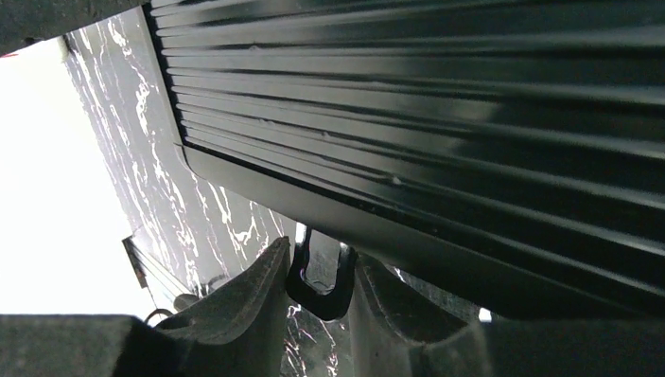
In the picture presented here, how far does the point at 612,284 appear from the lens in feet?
0.15

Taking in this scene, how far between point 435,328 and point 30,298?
2.214ft

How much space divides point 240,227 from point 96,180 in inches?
16.32

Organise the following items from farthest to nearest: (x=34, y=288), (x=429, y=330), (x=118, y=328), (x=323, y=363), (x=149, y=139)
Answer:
(x=34, y=288), (x=149, y=139), (x=323, y=363), (x=429, y=330), (x=118, y=328)

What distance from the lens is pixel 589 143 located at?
4.1 centimetres

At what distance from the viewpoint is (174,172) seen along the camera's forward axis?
0.35 meters

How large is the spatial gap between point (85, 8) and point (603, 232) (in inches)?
4.24

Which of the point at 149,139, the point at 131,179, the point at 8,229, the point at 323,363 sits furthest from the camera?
the point at 8,229

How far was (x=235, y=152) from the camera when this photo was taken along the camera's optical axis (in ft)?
0.33

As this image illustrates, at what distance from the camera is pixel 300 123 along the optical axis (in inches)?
2.98

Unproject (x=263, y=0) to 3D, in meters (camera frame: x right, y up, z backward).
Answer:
(-0.012, 0.032, -0.070)

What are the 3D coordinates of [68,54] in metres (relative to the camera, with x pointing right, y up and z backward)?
(-0.311, 0.158, -0.473)

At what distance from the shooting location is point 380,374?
6.7 cm

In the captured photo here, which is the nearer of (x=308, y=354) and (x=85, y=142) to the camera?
(x=308, y=354)

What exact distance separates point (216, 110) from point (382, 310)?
0.06 m

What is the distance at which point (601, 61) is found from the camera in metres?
0.04

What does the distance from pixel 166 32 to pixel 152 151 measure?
0.29 meters

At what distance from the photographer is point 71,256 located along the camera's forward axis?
0.59 meters

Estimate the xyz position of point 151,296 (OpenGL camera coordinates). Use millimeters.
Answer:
(-309, -185, -688)

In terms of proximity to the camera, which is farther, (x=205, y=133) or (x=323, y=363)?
(x=323, y=363)

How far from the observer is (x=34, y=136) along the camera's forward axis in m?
0.52

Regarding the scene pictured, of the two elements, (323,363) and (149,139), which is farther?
(149,139)

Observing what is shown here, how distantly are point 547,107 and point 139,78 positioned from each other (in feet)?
1.11
